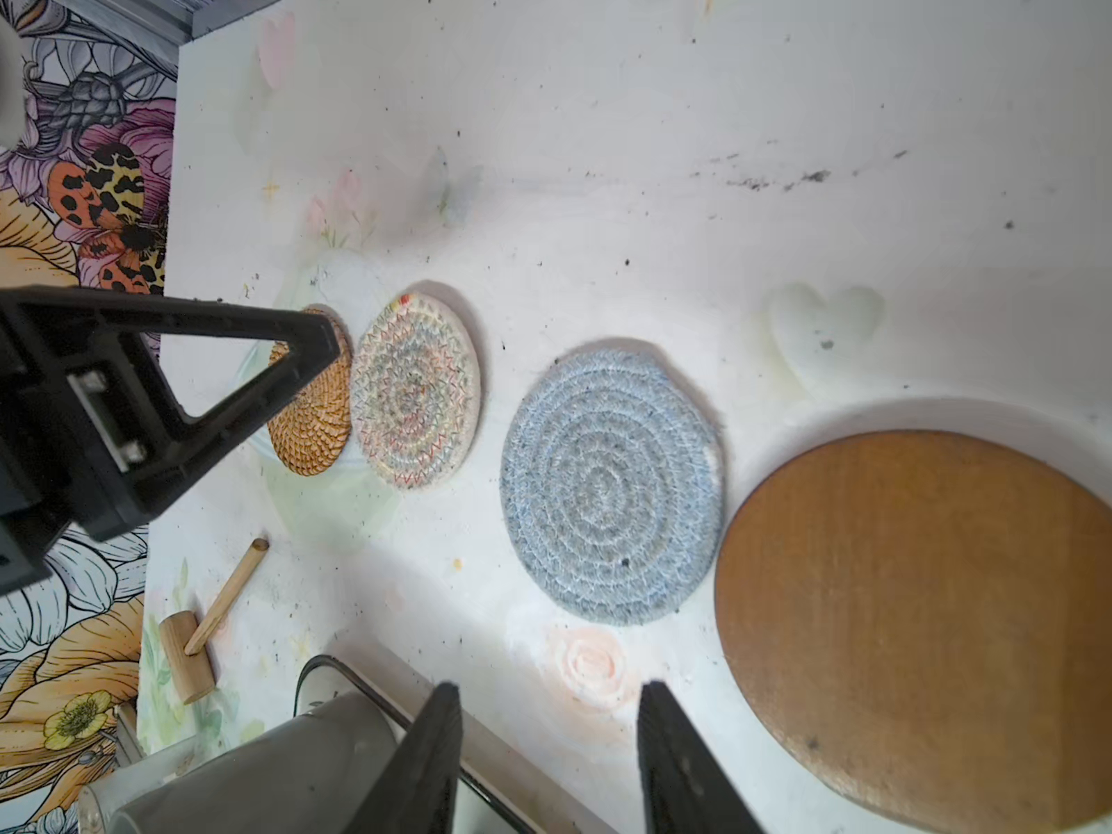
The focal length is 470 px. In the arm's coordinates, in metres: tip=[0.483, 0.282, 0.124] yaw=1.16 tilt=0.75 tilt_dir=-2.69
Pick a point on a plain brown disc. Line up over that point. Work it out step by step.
Plain brown disc: pixel (958, 641)
Where the gripper would land: (693, 584)
Error right in the image ≈ 0.075 m
Error up in the image ≈ -0.002 m
Image right, in the arm's axes = (cos(yaw), sin(yaw)) = (cos(1.16), sin(1.16)) = (0.399, 0.917)
Image up, in the arm's axes = (-sin(yaw), cos(yaw)) = (-0.917, 0.399)
Move = error right × image right + error up × image up = 0.075 × (0.399, 0.917) + (-0.002) × (-0.917, 0.399) = (0.032, 0.068) m
Target = tip + move = (0.483, 0.282) + (0.032, 0.068) = (0.515, 0.350) m
Distance to move = √(0.032² + 0.068²) = 0.075 m
Already lined up (within 0.02 m)? 0.075 ≥ 0.02, so no
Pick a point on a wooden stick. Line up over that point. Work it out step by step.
Wooden stick: pixel (258, 548)
Where the gripper would land: (693, 584)
Error right in the image ≈ -0.334 m
Error up in the image ≈ -0.029 m, ignoring height (the point only appears above the landing spot because of the viewpoint)
Image right, in the arm's axes = (cos(yaw), sin(yaw)) = (cos(1.16), sin(1.16)) = (0.399, 0.917)
Image up, in the arm's axes = (-sin(yaw), cos(yaw)) = (-0.917, 0.399)
Move = error right × image right + error up × image up = -0.334 × (0.399, 0.917) + (-0.029) × (-0.917, 0.399) = (-0.107, -0.318) m
Target = tip + move = (0.483, 0.282) + (-0.107, -0.318) = (0.376, -0.036) m
Distance to move = √((-0.107)² + (-0.318)²) = 0.336 m
Already lined up (within 0.02 m)? 0.336 ≥ 0.02, so no
